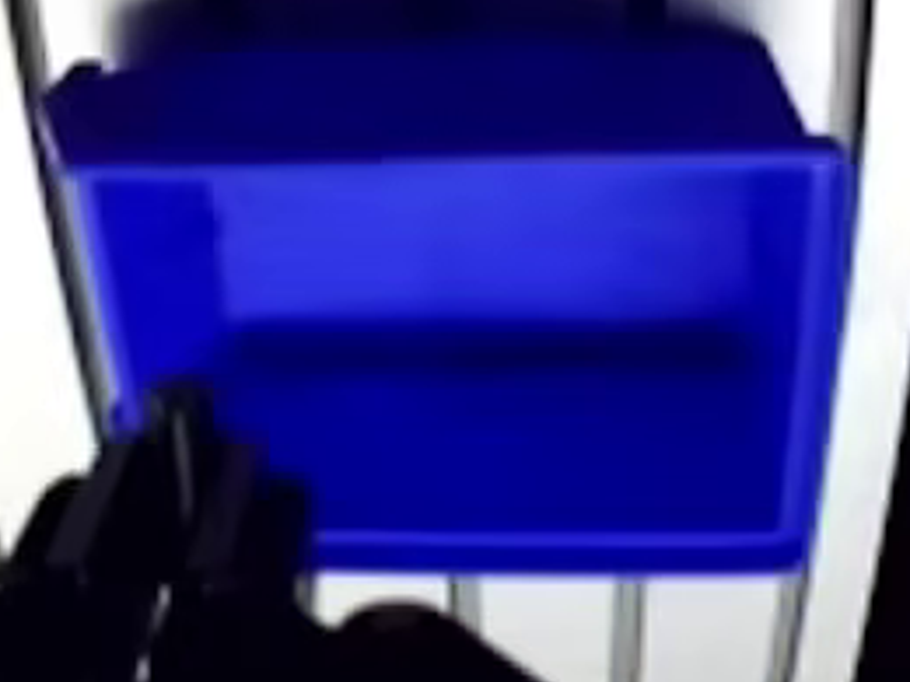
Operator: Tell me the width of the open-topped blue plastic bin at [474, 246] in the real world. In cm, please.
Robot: I'd put it at 11.8 cm.
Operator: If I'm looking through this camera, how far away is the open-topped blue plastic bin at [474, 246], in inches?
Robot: About 13.2 in from the camera.
